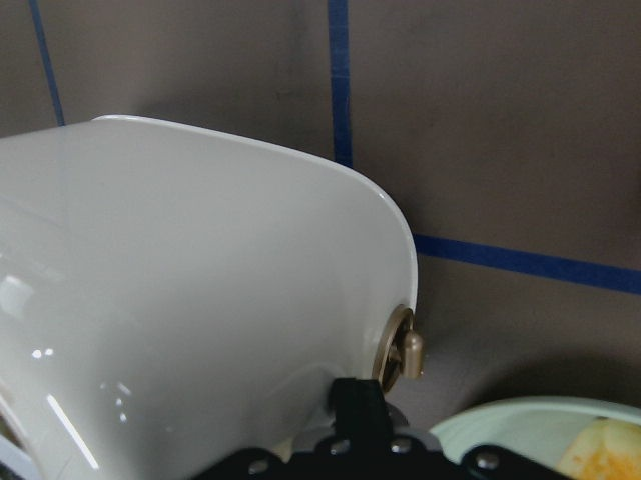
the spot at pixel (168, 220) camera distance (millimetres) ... 147
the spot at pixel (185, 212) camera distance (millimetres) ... 152
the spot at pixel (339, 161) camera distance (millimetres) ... 228
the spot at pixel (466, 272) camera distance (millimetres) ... 212
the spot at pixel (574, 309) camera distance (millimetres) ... 192
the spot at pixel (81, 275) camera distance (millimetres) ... 120
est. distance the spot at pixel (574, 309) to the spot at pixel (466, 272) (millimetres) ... 46
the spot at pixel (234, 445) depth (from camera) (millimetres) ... 121
